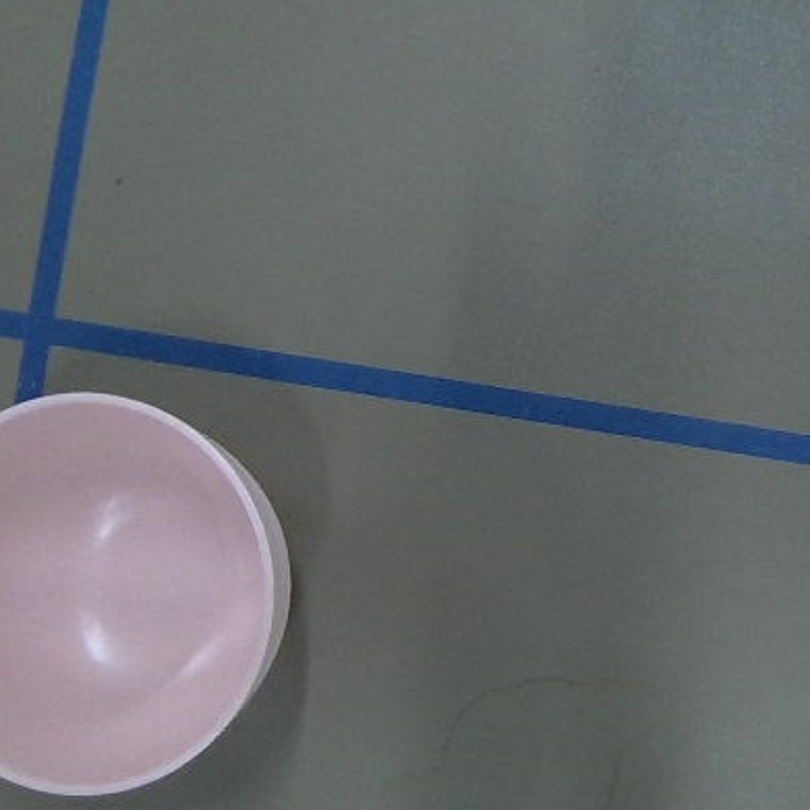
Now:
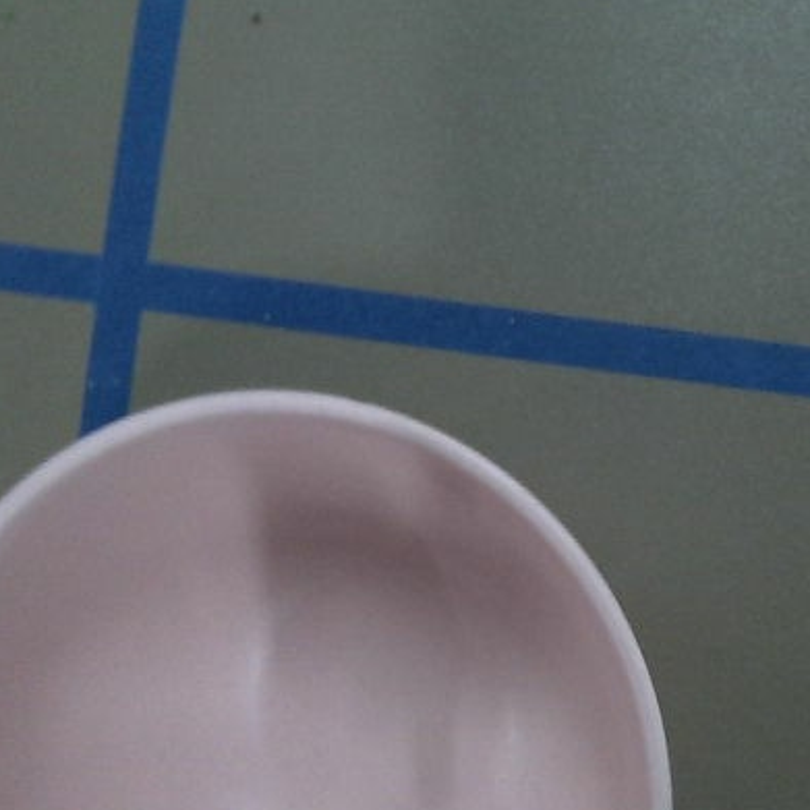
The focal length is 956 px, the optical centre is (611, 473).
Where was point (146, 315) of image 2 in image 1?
[53, 348]
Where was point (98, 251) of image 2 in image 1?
[26, 310]
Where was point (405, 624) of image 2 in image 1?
[188, 527]
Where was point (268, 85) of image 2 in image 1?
[126, 217]
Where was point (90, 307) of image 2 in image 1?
[21, 342]
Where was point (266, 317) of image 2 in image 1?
[121, 351]
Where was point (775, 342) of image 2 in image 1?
[408, 372]
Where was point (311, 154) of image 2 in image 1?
[149, 257]
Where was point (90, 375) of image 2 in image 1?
[20, 382]
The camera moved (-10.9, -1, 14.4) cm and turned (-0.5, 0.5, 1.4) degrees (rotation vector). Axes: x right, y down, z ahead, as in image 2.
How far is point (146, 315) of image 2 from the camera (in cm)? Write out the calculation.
Match in image 1: (53, 348)
Lens distortion: small
Without the rotation = (53, 348) rotated by (0.5, -0.5, -1.4) degrees = (38, 353)
Shift in x = 38 − 146 = -108 px
Pixels from centre = 38 − 611 = -573 px
Depth = (focal length × move right − pixels from centre × move ahead) ÷ shift = (956 × (-10.9) − (-573) × 14.4) ÷ (-108) = (-10420.4 − (-8251.2)) ÷ (-108) = -2169.2 ÷ (-108) = 20.1 cm
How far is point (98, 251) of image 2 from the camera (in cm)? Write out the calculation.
Match in image 1: (26, 310)
Lens distortion: small
Without the rotation = (26, 310) rotated by (0.5, -0.5, -1.4) degrees = (10, 315)
Shift in x = 10 − 98 = -88 px
Pixels from centre = 10 − 611 = -601 px
Depth = (focal length × move right − pixels from centre × move ahead) ÷ shift = (956 × (-10.9) − (-601) × 14.4) ÷ (-88) = (-10420.4 − (-8654.4)) ÷ (-88) = -1766 ÷ (-88) = 20.1 cm
